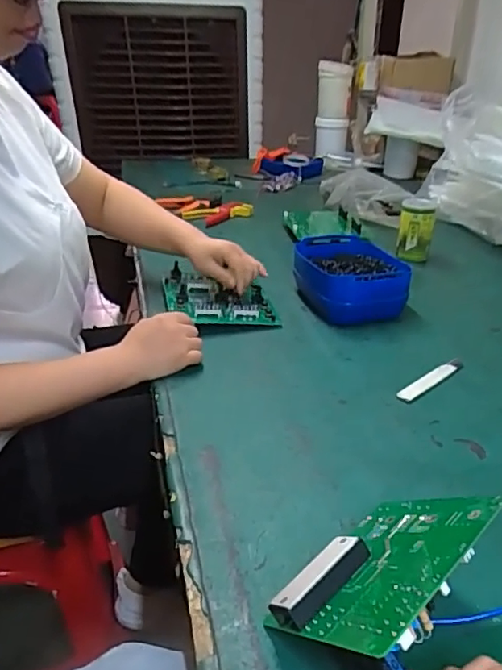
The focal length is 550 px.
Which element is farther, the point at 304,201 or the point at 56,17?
the point at 56,17

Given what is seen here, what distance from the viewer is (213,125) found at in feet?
7.100

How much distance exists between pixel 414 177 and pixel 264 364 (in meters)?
1.253

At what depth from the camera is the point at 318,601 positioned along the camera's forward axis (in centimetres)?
37.1

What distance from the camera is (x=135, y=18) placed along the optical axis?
6.501 ft

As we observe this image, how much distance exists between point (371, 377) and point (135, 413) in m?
0.337

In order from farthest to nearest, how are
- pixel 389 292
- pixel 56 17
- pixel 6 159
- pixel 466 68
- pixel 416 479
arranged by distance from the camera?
pixel 466 68 → pixel 56 17 → pixel 389 292 → pixel 6 159 → pixel 416 479

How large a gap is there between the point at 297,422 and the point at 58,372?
11.26 inches

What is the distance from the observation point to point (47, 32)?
1.979 metres

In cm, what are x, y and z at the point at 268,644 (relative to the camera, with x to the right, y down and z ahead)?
(1.3, 23.0, 39.0)

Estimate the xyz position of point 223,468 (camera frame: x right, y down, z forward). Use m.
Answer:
(-0.028, 0.139, 0.568)

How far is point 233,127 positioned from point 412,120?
687 mm

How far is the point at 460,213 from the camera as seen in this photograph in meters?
1.291

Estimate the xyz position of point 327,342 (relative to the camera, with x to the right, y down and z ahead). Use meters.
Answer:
(0.114, 0.012, 0.816)

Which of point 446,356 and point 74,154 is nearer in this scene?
point 446,356

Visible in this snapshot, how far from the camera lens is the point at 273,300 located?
3.043 feet

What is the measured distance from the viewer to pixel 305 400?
682 mm

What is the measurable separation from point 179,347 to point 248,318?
16.0cm

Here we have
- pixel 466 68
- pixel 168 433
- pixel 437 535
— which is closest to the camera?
pixel 437 535

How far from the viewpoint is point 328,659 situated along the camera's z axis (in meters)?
0.373

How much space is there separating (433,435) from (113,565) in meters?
0.819

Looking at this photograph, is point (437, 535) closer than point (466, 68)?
Yes

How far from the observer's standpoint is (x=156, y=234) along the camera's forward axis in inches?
36.64
